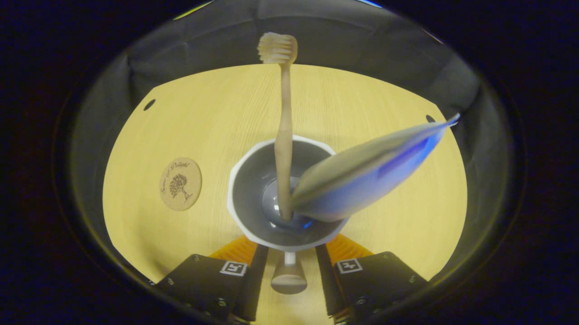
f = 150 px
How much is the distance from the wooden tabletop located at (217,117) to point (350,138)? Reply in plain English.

Approximately 224 mm.

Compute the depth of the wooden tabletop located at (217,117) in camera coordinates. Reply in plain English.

About 217 mm.

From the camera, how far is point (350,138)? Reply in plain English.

204 mm or so.

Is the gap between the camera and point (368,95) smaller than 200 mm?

no

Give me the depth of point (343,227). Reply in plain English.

Looks like 156 mm.

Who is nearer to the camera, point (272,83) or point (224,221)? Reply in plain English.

Point (224,221) is in front.

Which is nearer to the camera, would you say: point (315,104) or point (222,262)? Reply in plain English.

Point (222,262), it seems.

